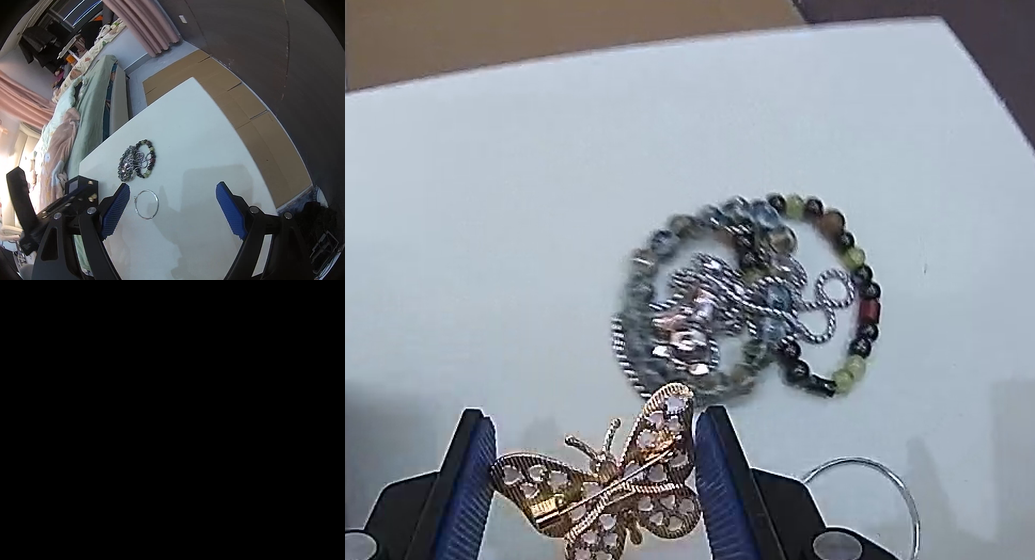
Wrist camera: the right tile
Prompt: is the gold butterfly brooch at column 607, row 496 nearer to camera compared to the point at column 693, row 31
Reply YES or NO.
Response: YES.

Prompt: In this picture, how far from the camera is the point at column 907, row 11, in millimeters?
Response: About 790 mm.

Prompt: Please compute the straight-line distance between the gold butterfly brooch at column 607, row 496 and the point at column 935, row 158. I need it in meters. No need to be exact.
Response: About 0.22 m.

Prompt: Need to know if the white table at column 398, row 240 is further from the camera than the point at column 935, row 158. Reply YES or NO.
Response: NO.

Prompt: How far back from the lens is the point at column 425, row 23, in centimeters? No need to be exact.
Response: About 81 cm.

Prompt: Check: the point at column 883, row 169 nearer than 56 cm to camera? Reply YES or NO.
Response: YES.

